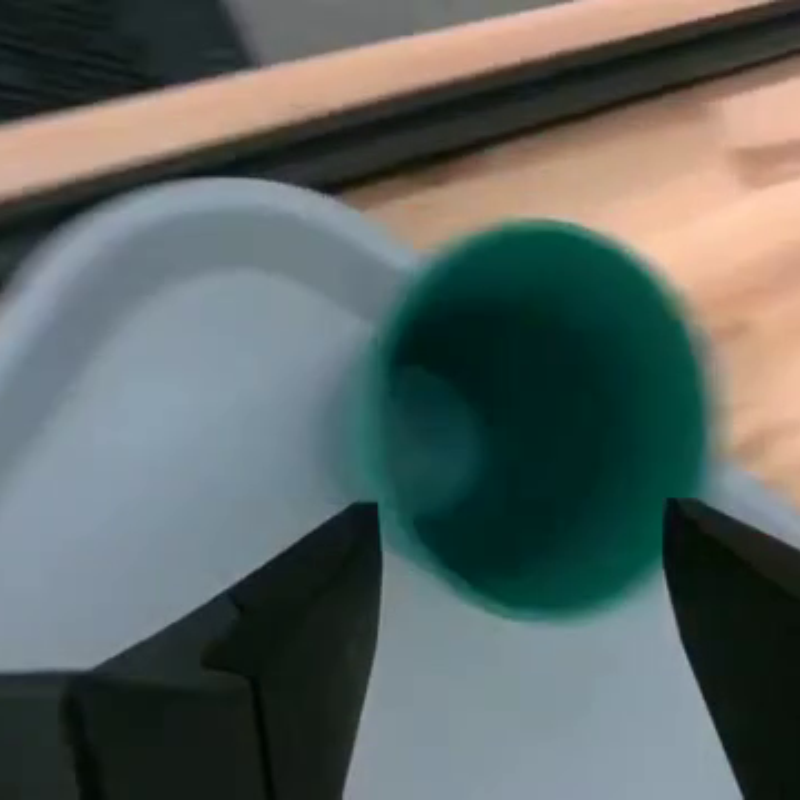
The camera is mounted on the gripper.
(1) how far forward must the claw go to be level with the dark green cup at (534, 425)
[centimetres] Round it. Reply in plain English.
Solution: Counting only the direction the gripper points, the dark green cup at (534, 425) is ahead of the jaw tips by 10 centimeters.
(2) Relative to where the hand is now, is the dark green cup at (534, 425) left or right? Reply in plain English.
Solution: With respect to the fingers, the dark green cup at (534, 425) is located on the right.
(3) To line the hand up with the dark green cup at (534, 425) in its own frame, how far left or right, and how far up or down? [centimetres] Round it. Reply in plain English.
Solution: In the end effector's frame, pointing the fingers straight at the dark green cup at (534, 425) calls for a shift of 1 centimeter to the right and 2 centimeters down.
